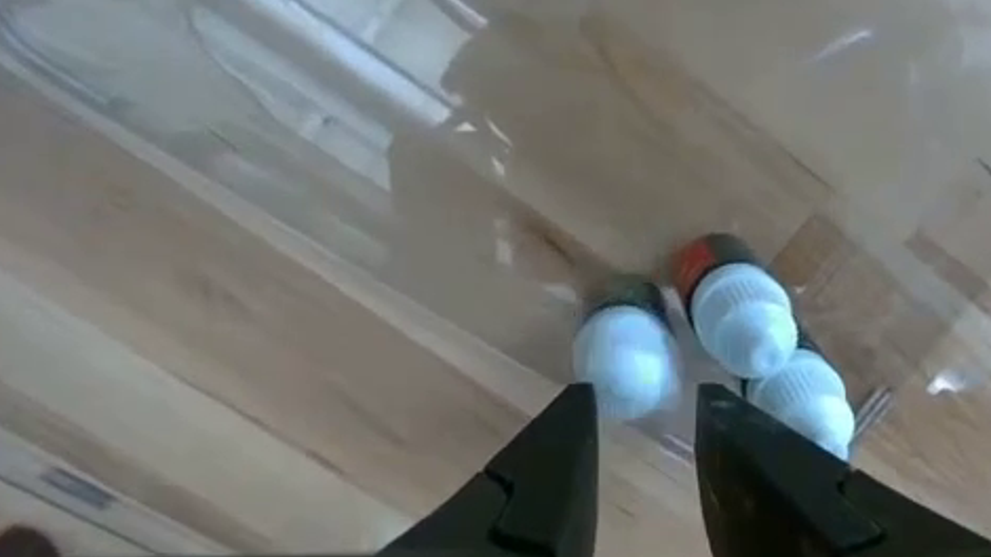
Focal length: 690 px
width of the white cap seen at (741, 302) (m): 0.017
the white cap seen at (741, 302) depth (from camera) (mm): 121
